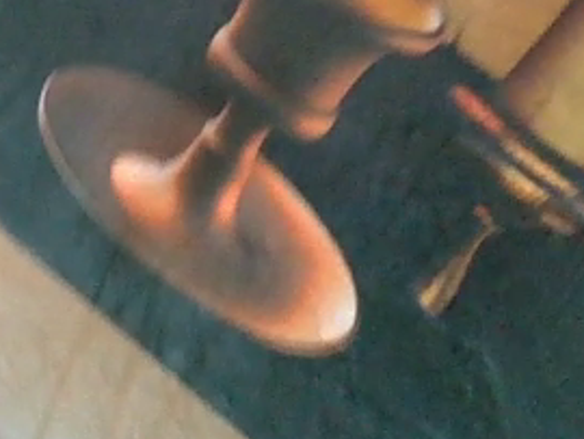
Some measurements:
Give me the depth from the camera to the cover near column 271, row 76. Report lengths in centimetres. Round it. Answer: ~8 cm
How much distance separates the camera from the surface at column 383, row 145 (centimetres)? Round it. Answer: ~8 cm
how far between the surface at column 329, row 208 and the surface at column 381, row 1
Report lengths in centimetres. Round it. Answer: ~2 cm
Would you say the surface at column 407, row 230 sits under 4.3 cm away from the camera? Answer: No
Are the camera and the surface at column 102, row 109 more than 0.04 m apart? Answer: Yes
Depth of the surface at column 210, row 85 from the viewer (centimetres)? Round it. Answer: ~8 cm
